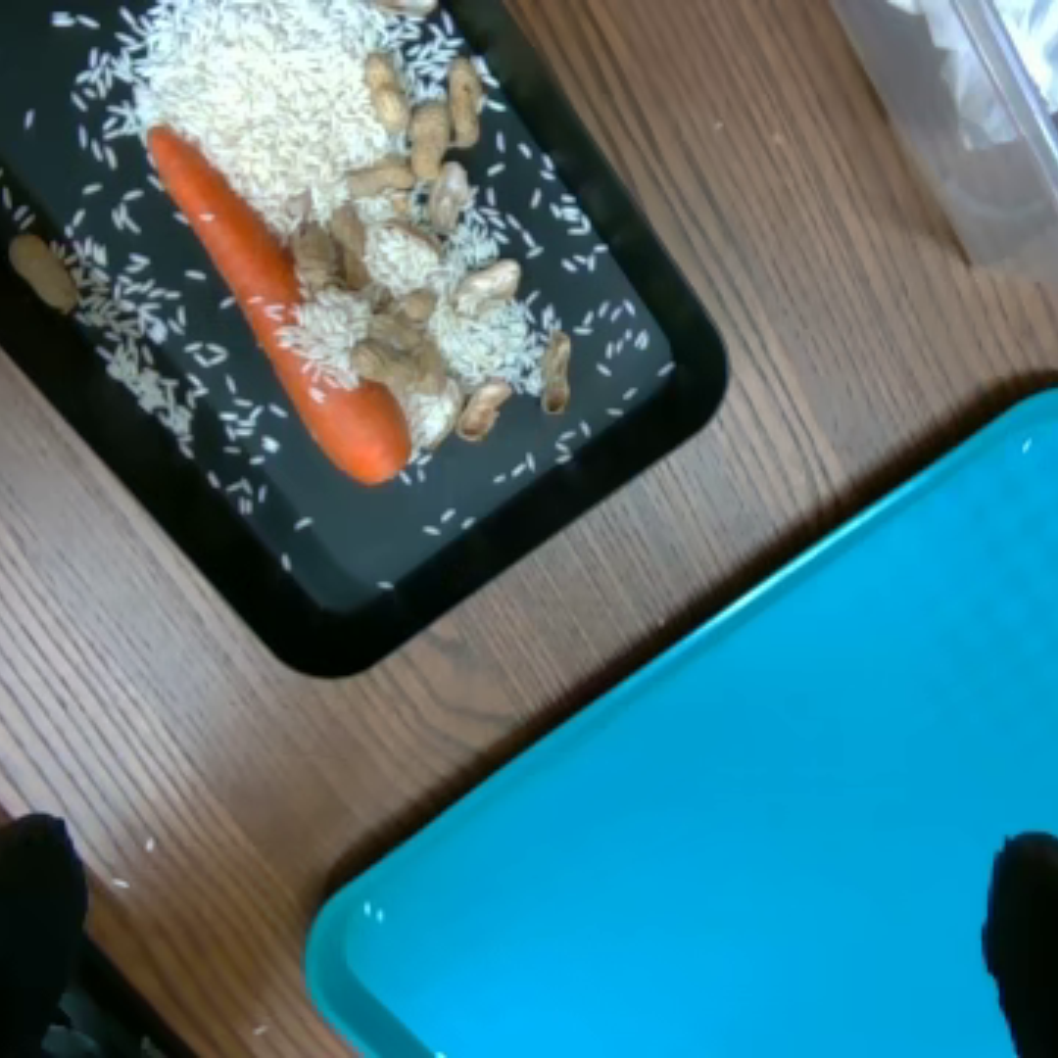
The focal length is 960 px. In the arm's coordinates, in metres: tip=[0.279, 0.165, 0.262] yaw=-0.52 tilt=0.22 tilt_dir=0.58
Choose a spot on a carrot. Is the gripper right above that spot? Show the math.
Carrot: at (354, 421)
Where the gripper would land: (462, 438)
Gap right in the image ~ -0.038 m
Gap up in the image ~ 0.010 m
Image right, in the arm's axes = (cos(yaw), sin(yaw)) = (cos(-0.52), sin(-0.52)) = (0.868, -0.497)
Image up, in the arm's axes = (-sin(yaw), cos(yaw)) = (0.497, 0.868)
Move = gap right * image right + gap up * image up = -0.038 * (0.868, -0.497) + 0.010 * (0.497, 0.868) = (-0.028, 0.028) m
Target = tip + move = (0.279, 0.165) + (-0.028, 0.028) = (0.251, 0.193) m
Distance to move = sqrt((-0.028)**2 + 0.028**2) = 0.040 m
Lined up (within 0.02 m)? 0.040 >= 0.02, so no
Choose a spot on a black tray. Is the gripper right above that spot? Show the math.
Black tray: at (336, 586)
Where the gripper would land: (462, 438)
Gap right in the image ~ -0.049 m
Gap up in the image ~ -0.058 m
Image right, in the arm's axes = (cos(yaw), sin(yaw)) = (cos(-0.52), sin(-0.52)) = (0.868, -0.497)
Image up, in the arm's axes = (-sin(yaw), cos(yaw)) = (0.497, 0.868)
Move = gap right * image right + gap up * image up = -0.049 * (0.868, -0.497) + (-0.058) * (0.497, 0.868) = (-0.071, -0.026) m
Target = tip + move = (0.279, 0.165) + (-0.071, -0.026) = (0.208, 0.139) m
Distance to move = sqrt((-0.071)**2 + (-0.026)**2) = 0.076 m
Lined up (within 0.02 m)? 0.076 >= 0.02, so no
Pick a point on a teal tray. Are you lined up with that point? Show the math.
Teal tray: at (1009, 671)
Where the gripper would land: (462, 438)
Gap right in the image ~ 0.228 m
Gap up in the image ~ -0.100 m
Image right, in the arm's axes = (cos(yaw), sin(yaw)) = (cos(-0.52), sin(-0.52)) = (0.868, -0.497)
Image up, in the arm's axes = (-sin(yaw), cos(yaw)) = (0.497, 0.868)
Move = gap right * image right + gap up * image up = 0.228 * (0.868, -0.497) + (-0.100) * (0.497, 0.868) = (0.148, -0.200) m
Target = tip + move = (0.279, 0.165) + (0.148, -0.200) = (0.427, -0.035) m
Distance to move = sqrt(0.148**2 + (-0.200)**2) = 0.249 m
Lined up (within 0.02 m)? 0.249 >= 0.02, so no
